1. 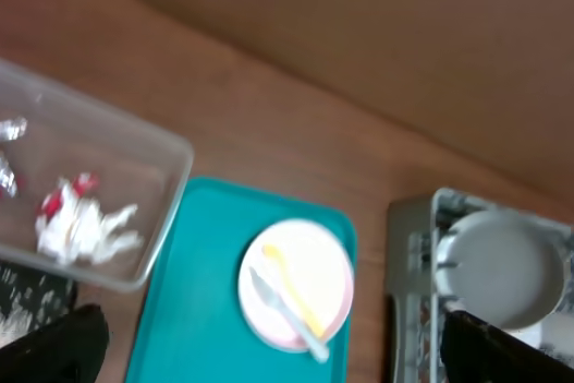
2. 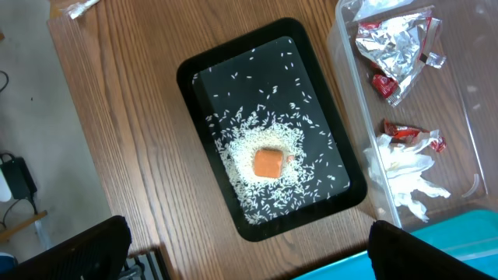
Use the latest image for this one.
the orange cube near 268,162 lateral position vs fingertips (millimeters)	right 26
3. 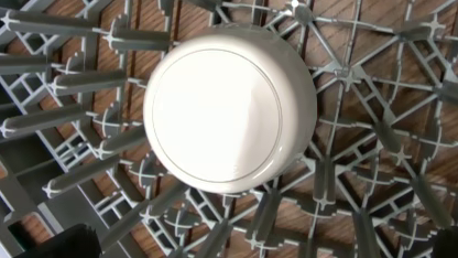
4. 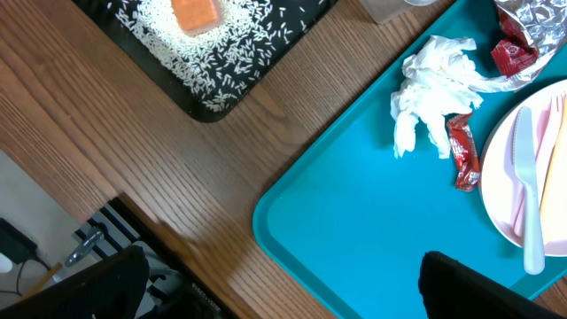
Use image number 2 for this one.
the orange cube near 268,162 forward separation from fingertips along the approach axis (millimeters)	235
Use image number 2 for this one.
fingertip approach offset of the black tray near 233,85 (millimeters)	307
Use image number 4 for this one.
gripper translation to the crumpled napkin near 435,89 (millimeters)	right 135, up 17 and forward 185
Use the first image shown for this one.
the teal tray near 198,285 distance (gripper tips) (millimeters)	422
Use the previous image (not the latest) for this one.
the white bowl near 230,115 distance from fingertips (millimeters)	127
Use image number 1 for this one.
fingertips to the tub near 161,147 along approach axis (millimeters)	364
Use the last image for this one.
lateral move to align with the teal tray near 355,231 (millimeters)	right 81
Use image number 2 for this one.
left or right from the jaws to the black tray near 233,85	left
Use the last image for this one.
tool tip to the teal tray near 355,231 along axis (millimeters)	185
